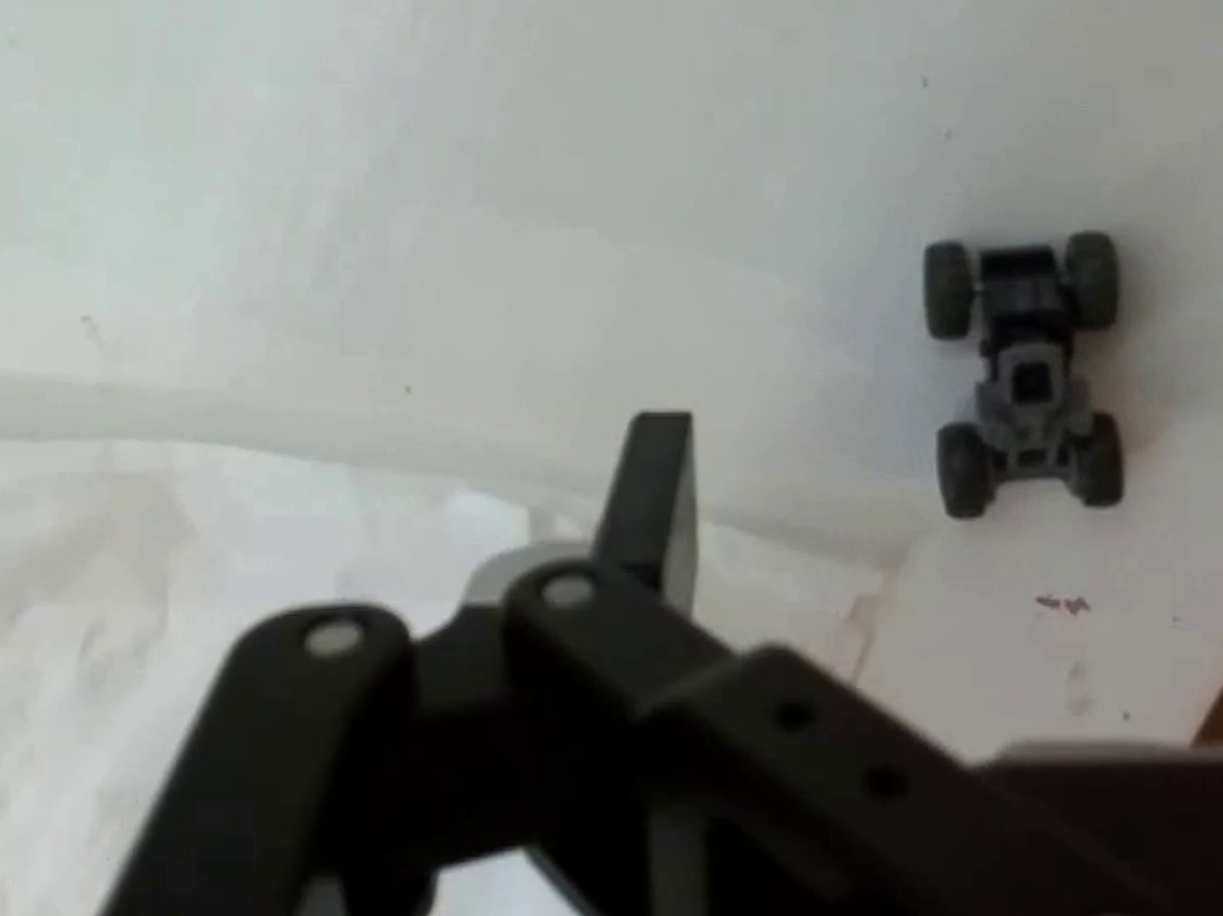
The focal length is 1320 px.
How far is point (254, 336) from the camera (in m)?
0.182
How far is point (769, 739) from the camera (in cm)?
8.9
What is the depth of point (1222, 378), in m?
0.181
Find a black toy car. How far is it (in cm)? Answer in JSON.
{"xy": [1035, 435], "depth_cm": 17.0}
